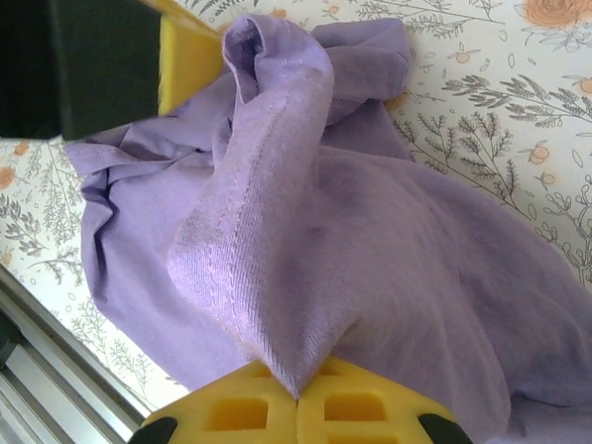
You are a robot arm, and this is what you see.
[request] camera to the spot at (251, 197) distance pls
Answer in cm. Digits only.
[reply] 8.5
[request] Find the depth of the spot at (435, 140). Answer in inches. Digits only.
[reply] 11.6
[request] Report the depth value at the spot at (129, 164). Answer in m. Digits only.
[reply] 0.321
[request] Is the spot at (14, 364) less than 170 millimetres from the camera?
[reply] no
